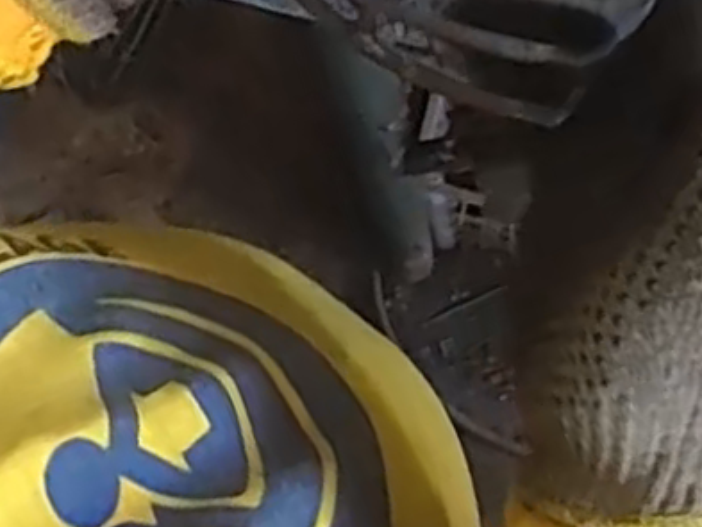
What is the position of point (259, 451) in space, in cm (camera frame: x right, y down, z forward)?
(-2.4, 4.9, 30.5)

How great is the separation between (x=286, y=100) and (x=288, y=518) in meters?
1.27

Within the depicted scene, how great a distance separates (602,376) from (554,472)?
3.8 cm

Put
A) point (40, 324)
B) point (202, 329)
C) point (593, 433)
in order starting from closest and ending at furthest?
point (593, 433), point (40, 324), point (202, 329)

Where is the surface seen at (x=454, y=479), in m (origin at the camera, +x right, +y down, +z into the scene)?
(0.035, 0.072, 0.381)

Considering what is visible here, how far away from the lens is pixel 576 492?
27.4 cm

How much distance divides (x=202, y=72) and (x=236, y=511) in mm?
1277

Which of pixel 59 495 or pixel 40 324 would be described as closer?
pixel 59 495

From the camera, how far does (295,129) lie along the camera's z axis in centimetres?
153.4

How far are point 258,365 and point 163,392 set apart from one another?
3.9cm

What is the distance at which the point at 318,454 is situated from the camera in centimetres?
31.5

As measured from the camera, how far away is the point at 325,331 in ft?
1.23

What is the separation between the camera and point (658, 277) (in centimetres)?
24.0

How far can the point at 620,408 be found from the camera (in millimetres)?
253

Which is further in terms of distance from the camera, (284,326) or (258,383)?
(284,326)

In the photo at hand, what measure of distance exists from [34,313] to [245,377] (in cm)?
6.0

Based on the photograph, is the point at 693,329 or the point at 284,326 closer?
the point at 693,329

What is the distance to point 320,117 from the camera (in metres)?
1.53

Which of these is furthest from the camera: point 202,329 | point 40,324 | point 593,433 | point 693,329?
point 202,329

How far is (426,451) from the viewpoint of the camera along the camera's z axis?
36.9 centimetres

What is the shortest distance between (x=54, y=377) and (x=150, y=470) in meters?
0.03

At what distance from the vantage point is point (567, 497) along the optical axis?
0.28 meters

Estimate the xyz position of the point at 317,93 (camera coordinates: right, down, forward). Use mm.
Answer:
(-45, -229, 1525)
